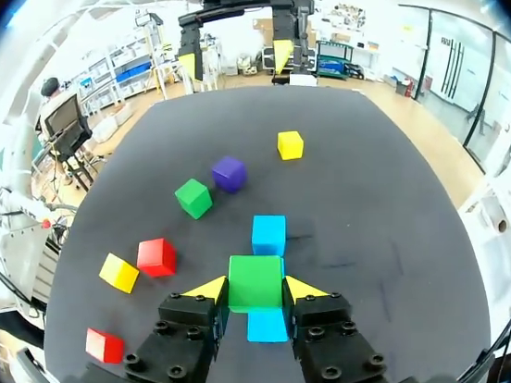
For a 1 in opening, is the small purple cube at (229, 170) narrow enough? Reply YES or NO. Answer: NO
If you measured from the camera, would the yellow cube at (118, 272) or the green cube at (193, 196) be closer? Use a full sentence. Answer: Of the yellow cube at (118, 272) and the green cube at (193, 196), the lower depth value goes to the yellow cube.
